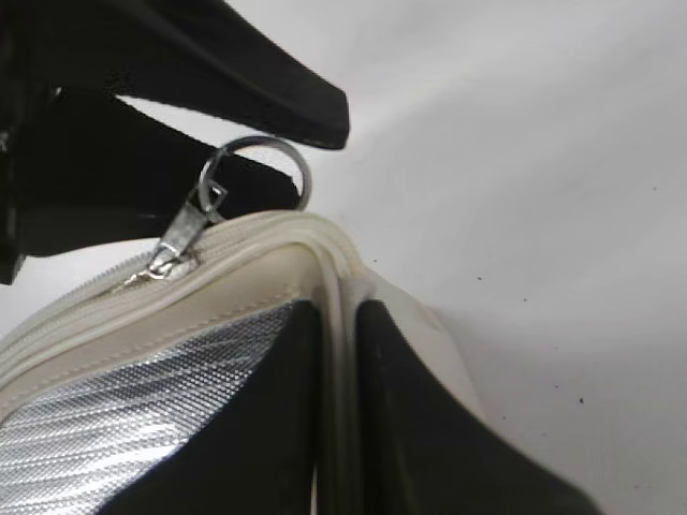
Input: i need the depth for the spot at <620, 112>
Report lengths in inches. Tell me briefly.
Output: The spot at <620, 112> sits 7.5 inches from the camera.
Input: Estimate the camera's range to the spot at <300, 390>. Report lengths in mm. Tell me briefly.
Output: From where the picture was taken, the spot at <300, 390> is about 83 millimeters away.
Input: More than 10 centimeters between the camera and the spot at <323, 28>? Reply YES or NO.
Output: YES.
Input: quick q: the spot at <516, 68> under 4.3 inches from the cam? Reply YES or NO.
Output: NO.
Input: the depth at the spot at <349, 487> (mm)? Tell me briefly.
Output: The distance from the camera to the spot at <349, 487> is 88 millimeters.
